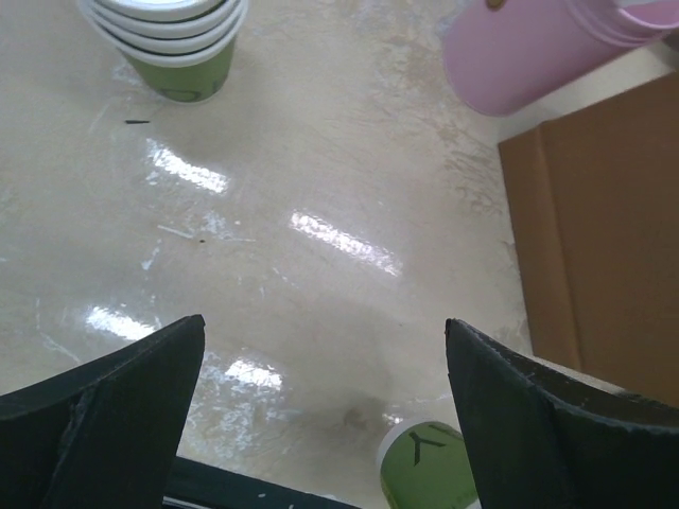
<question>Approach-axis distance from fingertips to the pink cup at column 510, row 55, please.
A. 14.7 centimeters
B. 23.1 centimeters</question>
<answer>B.</answer>
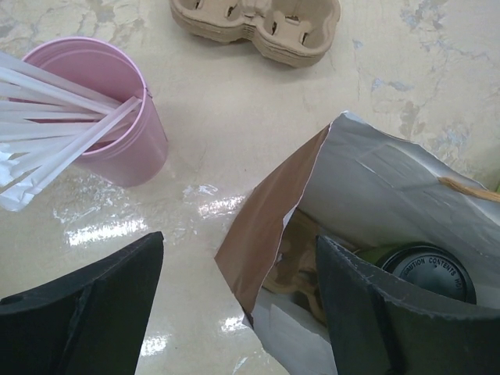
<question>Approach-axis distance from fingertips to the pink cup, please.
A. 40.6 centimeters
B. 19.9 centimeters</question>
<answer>B.</answer>
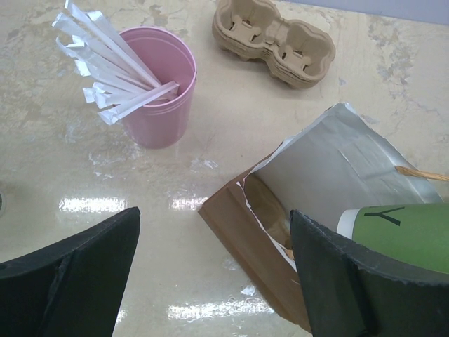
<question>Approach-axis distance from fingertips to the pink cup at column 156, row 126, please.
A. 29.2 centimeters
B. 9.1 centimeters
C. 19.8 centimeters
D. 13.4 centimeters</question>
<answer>C.</answer>
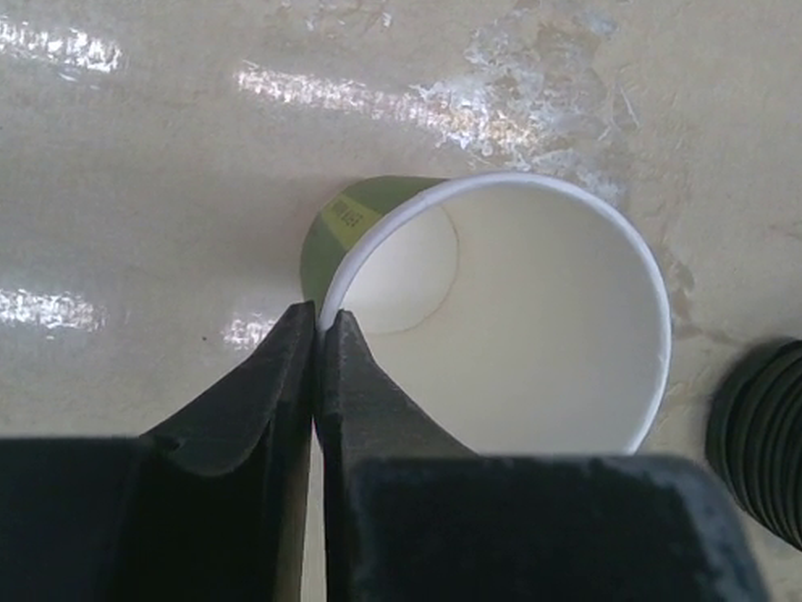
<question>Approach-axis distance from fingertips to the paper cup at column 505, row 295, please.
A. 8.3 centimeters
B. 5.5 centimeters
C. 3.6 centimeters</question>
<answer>C.</answer>
